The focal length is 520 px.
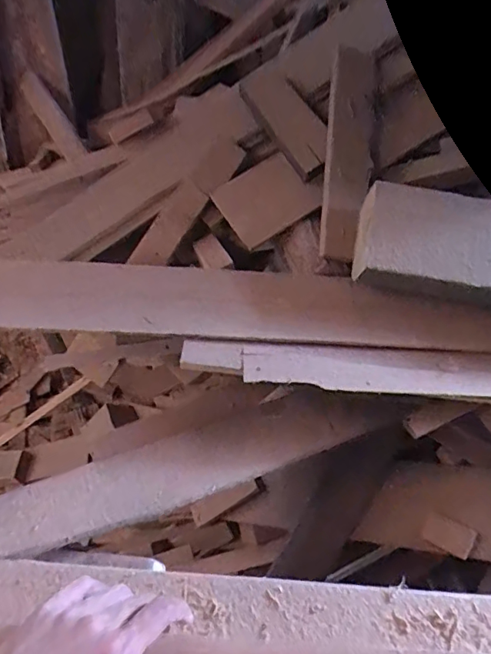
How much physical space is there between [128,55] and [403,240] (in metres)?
0.849

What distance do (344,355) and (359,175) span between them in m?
0.270

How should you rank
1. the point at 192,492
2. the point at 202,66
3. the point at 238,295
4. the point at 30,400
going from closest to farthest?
the point at 192,492
the point at 238,295
the point at 202,66
the point at 30,400

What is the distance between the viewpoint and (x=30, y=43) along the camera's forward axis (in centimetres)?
108.8

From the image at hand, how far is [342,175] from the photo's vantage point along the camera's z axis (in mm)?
695

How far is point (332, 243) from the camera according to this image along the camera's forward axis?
666mm

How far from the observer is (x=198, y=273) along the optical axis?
2.050ft

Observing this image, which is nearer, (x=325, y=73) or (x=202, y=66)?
(x=325, y=73)

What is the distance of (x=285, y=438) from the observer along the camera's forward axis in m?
0.595

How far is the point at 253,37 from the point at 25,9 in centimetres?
43.3

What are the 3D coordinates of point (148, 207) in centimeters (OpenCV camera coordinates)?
(-14.3, -17.7, 76.7)

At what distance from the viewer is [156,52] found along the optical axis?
46.87 inches

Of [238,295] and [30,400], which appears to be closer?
[238,295]

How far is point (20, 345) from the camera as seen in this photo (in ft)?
4.409

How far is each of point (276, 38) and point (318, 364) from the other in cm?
74.5

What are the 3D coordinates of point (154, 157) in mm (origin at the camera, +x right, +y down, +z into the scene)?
(-144, -268, 817)

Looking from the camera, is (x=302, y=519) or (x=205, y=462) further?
(x=302, y=519)

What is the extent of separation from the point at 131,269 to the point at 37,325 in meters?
0.136

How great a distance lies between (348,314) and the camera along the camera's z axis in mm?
629

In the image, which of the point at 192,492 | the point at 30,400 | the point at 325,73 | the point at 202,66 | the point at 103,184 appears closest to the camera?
the point at 192,492

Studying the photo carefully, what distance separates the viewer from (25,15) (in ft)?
3.273

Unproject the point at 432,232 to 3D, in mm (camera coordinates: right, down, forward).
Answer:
(215, -108, 595)

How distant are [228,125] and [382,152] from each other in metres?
0.227
